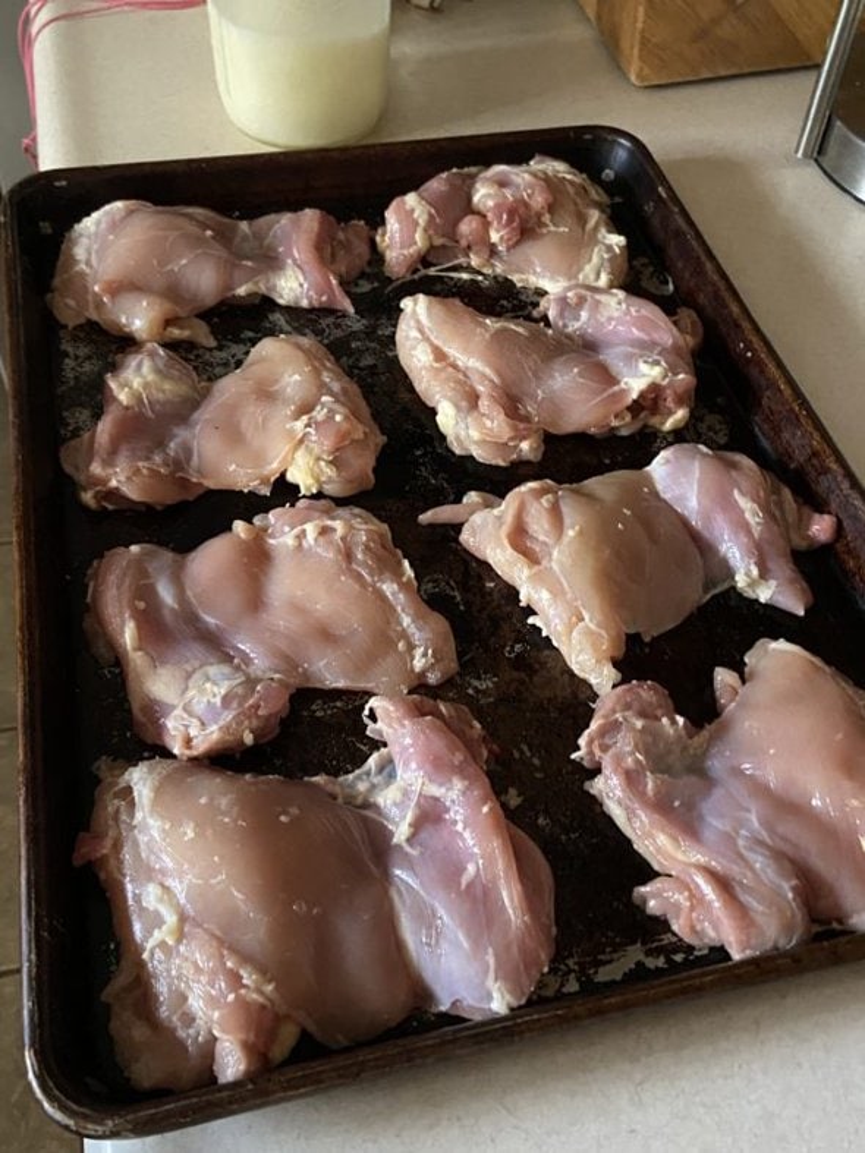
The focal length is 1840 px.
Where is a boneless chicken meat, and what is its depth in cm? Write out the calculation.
Pixel: (313, 898)
Opposite edges: (123, 947), (537, 850)
Apparent size = √((537 - 123)² + (947 - 850)²) = 425 px
True size ≈ 14.5 cm
Distance from the camera = focal length × true size / apparent size = 1840 × 14.5 / 425 = 62.8 cm
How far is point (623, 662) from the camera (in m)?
0.727
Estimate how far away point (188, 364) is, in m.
0.820
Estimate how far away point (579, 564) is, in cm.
73.0
